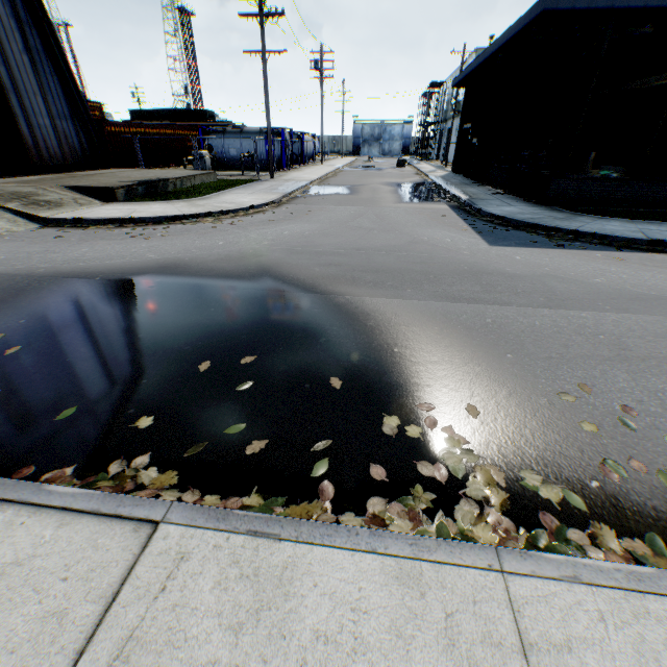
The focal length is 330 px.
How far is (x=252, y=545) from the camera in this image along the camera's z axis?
181cm

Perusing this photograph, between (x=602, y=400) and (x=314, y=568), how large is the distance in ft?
10.2

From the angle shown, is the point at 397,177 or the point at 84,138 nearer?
the point at 84,138

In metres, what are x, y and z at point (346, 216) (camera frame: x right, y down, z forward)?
(0.44, -3.96, 11.26)

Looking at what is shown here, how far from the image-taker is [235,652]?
1.43 meters

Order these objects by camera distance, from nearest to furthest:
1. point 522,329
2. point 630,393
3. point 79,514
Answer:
point 79,514, point 630,393, point 522,329

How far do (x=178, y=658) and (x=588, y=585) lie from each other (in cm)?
195

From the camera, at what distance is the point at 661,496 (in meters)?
2.32

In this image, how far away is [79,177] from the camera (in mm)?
14445

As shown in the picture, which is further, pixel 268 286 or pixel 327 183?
pixel 327 183

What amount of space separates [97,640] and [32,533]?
0.79 metres

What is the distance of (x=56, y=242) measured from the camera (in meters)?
7.89

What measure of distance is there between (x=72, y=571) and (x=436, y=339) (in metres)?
3.77

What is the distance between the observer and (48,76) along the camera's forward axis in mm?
15422

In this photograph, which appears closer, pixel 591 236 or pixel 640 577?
pixel 640 577

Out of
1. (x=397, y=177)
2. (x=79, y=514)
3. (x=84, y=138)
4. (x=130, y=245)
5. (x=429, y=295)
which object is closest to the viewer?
(x=79, y=514)

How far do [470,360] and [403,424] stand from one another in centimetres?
138

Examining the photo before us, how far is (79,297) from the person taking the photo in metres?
5.13

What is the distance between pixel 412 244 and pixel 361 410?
6112 mm

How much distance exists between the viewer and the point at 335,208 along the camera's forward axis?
12500 mm

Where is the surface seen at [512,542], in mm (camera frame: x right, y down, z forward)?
(1075, 1257, 2006)

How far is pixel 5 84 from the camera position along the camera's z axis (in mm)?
13727

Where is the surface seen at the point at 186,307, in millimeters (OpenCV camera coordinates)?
(-2150, -372, 4863)
